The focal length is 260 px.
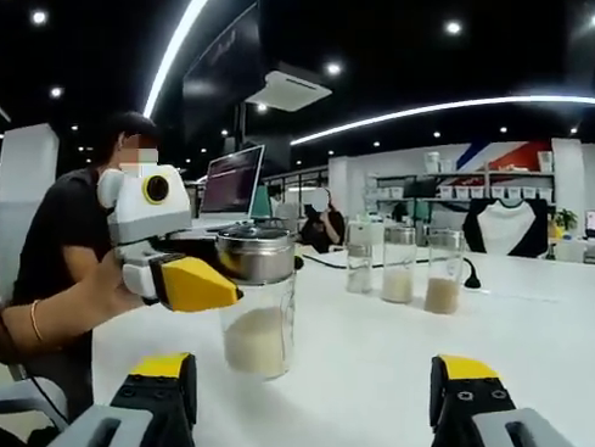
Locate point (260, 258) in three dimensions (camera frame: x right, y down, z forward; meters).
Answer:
(-0.018, 0.017, 0.124)

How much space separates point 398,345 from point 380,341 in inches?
0.87

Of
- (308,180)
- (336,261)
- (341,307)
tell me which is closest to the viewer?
(341,307)

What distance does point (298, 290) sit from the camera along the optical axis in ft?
1.557

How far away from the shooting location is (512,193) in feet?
11.295

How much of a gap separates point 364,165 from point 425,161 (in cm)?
140.9

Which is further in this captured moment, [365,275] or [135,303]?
[365,275]

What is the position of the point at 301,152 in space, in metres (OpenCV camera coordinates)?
(0.073, -1.663, 5.881)

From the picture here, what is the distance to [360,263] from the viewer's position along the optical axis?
1.441ft

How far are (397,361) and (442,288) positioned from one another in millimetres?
160

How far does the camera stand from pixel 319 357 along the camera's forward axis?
235 mm

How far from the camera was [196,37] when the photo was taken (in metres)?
2.138

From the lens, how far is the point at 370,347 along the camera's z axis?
0.810 ft

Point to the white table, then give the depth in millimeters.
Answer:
(414,376), 183 millimeters

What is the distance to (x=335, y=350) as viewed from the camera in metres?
0.247

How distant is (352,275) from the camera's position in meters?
0.446

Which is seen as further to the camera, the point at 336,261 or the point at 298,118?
the point at 298,118

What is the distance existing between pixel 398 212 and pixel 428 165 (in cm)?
124.9
